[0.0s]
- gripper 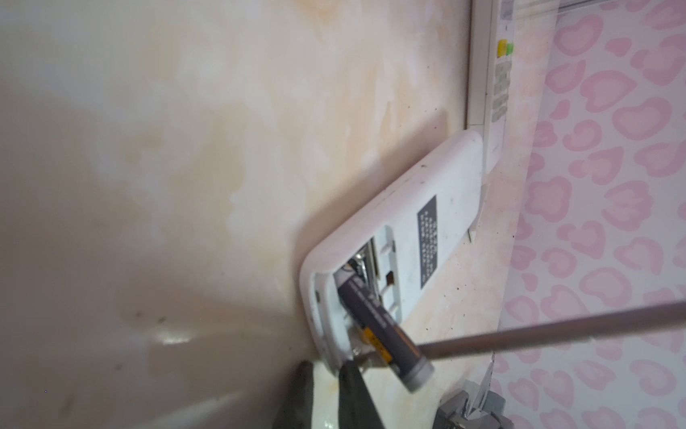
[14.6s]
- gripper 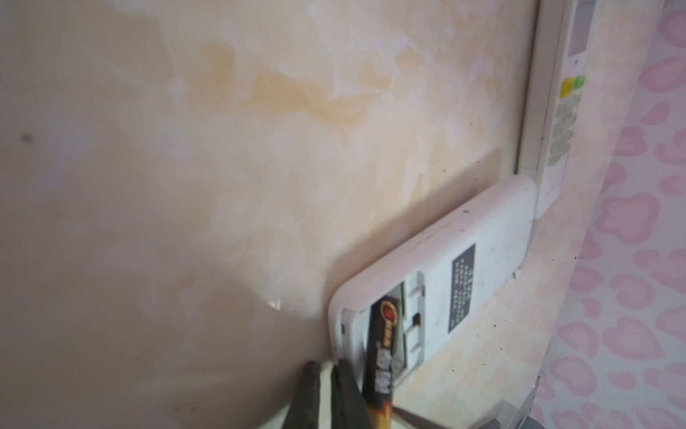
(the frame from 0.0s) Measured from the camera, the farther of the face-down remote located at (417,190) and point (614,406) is point (614,406).
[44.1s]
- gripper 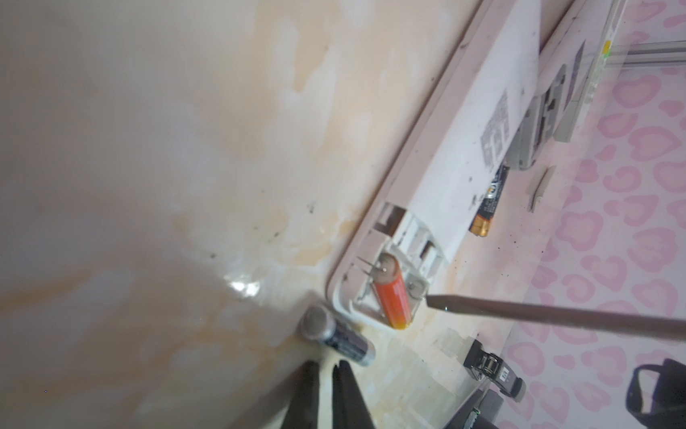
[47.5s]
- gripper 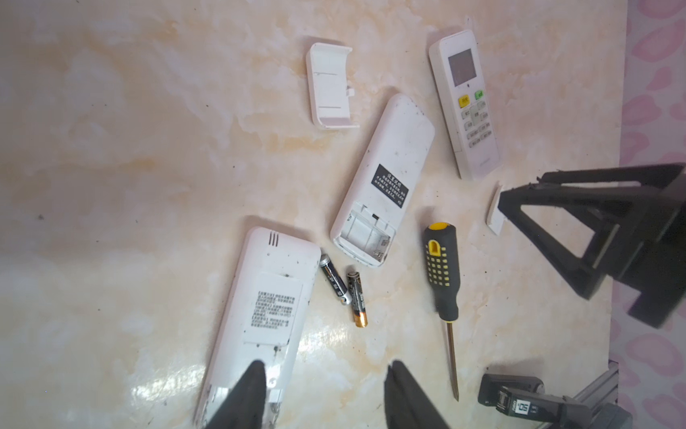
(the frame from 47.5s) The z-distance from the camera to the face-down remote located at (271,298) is 172 mm.
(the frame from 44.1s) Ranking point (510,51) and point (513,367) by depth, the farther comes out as point (513,367).
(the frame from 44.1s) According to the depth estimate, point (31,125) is 32 mm from the camera.
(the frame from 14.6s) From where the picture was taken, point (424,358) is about 113 mm away.
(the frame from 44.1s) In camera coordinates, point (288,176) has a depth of 64 mm.
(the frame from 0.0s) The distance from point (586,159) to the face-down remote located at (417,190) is 673 mm.
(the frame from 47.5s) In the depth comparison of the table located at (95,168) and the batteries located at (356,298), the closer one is the table.
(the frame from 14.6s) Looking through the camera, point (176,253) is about 56 mm away.
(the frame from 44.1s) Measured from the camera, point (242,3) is 47 mm away.
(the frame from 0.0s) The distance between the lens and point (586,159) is 589 mm.
